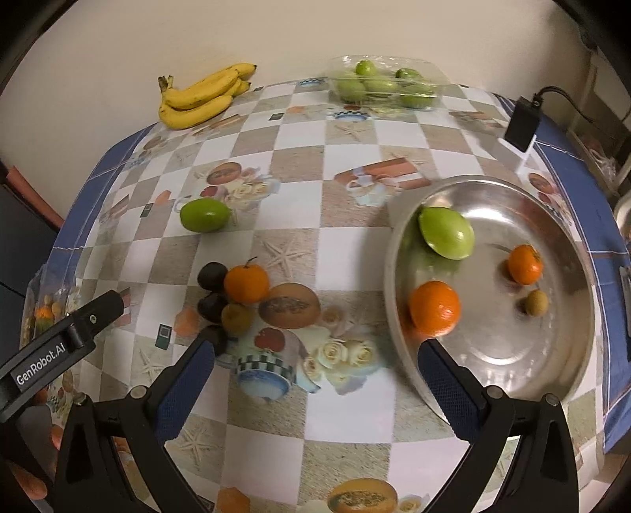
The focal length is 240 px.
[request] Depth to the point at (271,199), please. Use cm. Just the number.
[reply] 25
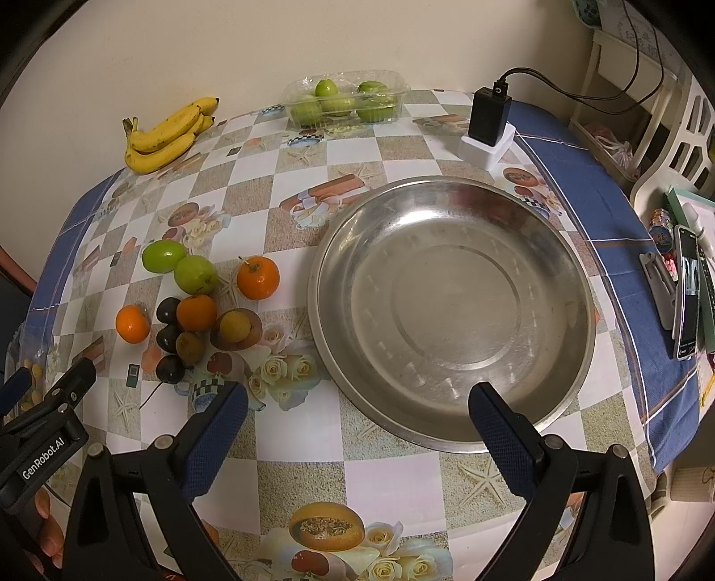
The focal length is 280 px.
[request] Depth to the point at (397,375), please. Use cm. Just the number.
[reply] 20
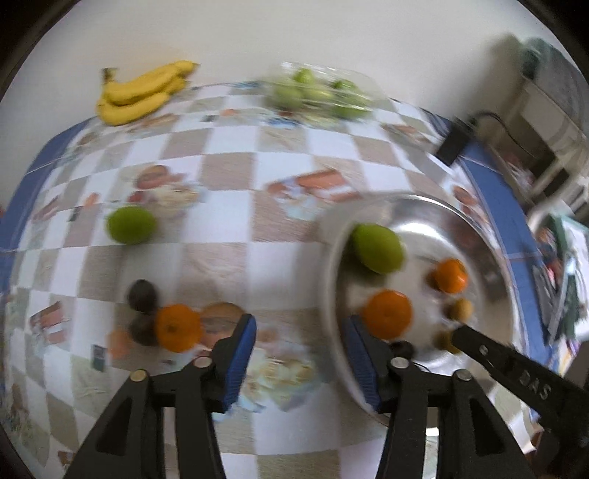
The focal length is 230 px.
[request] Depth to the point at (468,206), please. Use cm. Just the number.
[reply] 27
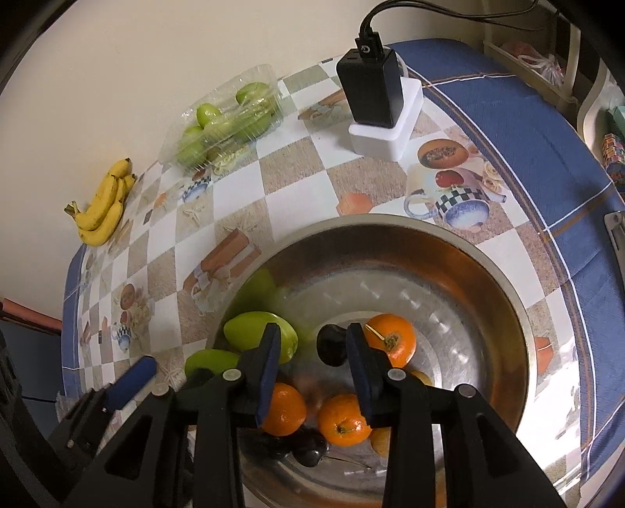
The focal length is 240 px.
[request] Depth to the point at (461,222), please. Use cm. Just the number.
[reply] 16
